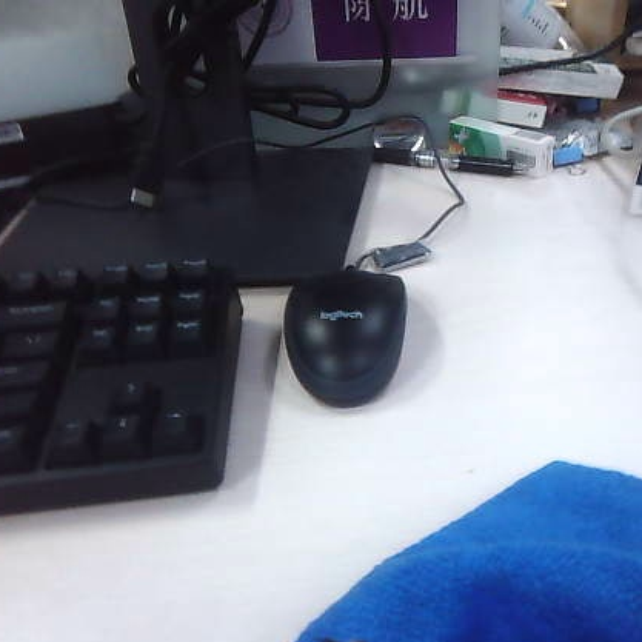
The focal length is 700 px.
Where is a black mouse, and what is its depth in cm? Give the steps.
Position in the image: (345, 336)
Edge pixels: (282, 329), (403, 344)
Size in pixels = √((403 − 282)² + (344 − 329)²) = 122 px
True size ≈ 5.9 cm
Depth = focal length × true size / size in pixels = 700 × 5.9 / 122 = 33.9 cm
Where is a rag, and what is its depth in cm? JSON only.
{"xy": [601, 616], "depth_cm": 16.6}
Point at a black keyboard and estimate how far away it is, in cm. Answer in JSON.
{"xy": [59, 377], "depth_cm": 30.6}
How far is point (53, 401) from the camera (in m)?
0.297
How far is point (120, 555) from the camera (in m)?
0.266
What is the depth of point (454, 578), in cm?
17.6
